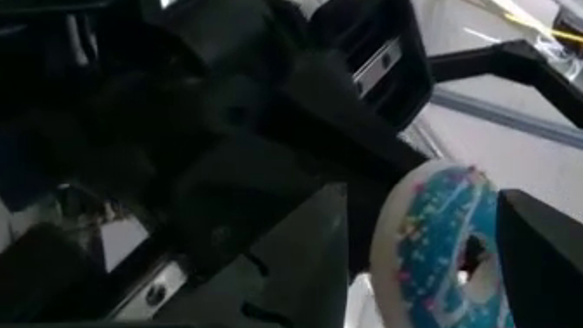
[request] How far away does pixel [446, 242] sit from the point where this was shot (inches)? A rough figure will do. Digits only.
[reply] 5
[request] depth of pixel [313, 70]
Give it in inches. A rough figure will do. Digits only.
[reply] 7
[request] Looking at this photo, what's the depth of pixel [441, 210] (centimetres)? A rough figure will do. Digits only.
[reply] 12
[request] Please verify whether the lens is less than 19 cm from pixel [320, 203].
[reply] yep
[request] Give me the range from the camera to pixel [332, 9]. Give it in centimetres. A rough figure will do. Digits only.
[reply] 21
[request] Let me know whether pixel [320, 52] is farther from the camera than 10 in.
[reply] nope
